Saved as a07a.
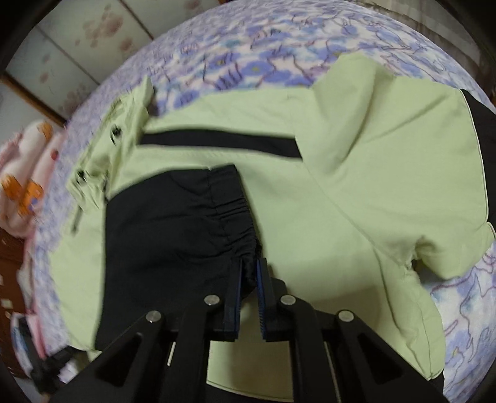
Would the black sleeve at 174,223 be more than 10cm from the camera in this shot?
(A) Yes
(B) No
A
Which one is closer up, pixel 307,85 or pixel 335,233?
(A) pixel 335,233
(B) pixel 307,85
A
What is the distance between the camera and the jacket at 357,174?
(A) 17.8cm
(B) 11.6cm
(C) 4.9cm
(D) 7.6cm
B
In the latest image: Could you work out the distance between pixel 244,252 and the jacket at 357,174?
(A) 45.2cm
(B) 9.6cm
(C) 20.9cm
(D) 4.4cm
B
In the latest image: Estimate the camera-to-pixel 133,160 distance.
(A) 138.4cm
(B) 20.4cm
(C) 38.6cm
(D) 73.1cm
B
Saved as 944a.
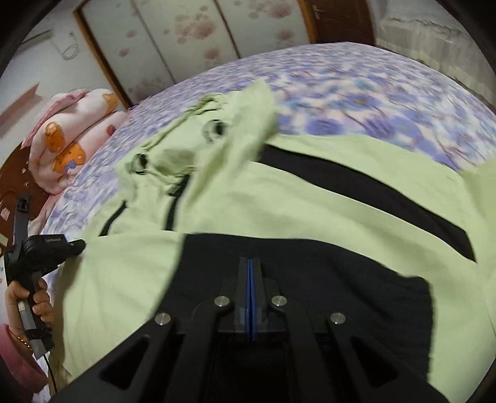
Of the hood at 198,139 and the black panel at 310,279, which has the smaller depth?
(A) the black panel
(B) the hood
A
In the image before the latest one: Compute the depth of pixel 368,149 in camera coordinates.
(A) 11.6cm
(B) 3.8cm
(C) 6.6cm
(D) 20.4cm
A
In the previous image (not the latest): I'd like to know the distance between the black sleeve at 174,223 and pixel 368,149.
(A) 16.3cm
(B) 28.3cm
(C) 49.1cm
A
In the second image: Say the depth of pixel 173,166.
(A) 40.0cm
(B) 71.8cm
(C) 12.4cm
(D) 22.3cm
D
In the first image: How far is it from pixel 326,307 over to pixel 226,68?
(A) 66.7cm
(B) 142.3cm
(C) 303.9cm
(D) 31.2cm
D
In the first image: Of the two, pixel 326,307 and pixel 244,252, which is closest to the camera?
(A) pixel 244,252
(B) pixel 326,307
B
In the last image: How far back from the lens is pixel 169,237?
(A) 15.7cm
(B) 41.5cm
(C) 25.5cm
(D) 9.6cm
A
